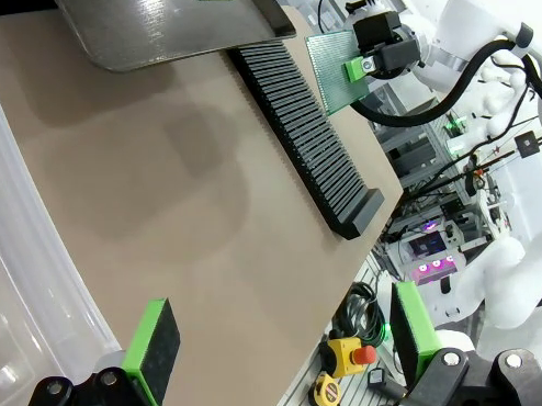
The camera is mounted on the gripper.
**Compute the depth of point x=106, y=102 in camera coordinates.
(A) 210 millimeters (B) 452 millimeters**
B

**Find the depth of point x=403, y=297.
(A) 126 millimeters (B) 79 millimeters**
A

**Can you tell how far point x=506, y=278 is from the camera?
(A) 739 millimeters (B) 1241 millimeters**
A

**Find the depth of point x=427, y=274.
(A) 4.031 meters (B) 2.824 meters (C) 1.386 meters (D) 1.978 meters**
B

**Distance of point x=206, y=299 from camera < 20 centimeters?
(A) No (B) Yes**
A

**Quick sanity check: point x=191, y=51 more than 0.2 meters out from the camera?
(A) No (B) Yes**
B

